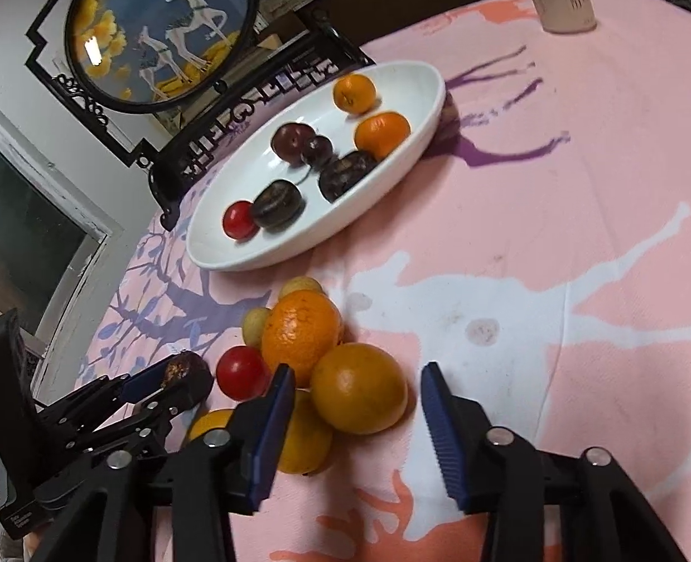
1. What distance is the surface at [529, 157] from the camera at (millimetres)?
167mm
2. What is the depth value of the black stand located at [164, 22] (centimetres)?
32.9cm
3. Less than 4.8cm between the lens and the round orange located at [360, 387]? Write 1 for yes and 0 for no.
0
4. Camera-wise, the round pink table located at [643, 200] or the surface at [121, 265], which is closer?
the round pink table located at [643, 200]
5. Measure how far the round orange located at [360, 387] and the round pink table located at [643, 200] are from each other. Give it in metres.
0.151m
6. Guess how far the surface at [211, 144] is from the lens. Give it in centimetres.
48.4cm
